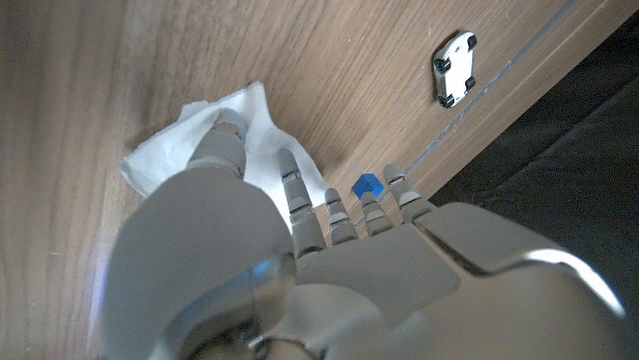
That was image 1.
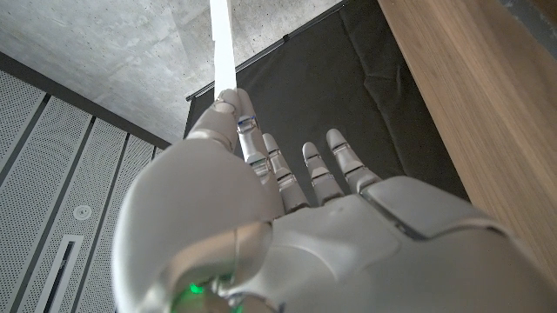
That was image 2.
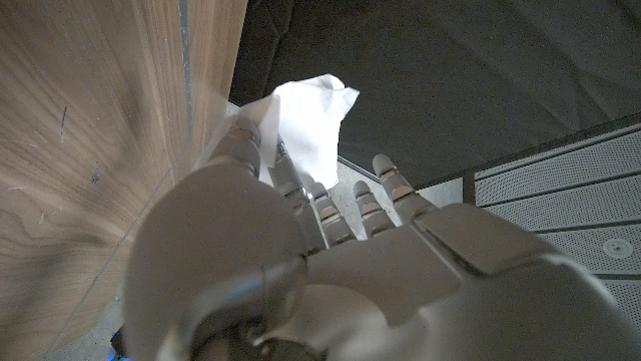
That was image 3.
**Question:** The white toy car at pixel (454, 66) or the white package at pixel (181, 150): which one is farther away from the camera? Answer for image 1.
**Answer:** white toy car

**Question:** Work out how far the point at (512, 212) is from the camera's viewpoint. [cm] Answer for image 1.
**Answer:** 48.6

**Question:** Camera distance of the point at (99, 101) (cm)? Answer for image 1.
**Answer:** 9.0

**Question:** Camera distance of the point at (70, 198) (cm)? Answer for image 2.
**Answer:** 95.1

